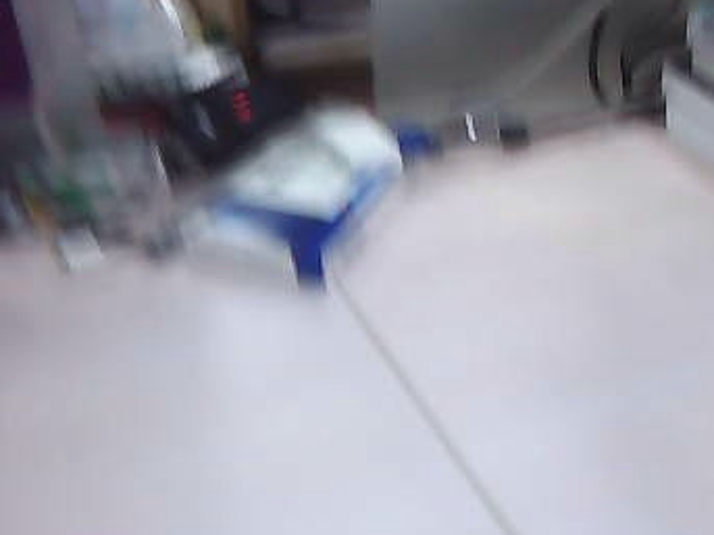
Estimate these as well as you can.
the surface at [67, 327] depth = 57.8 centimetres.
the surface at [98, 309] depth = 59.1 centimetres.
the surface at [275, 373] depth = 53.1 centimetres.
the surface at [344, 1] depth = 77.1 centimetres.
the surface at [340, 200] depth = 64.6 centimetres.
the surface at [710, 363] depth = 51.6 centimetres.
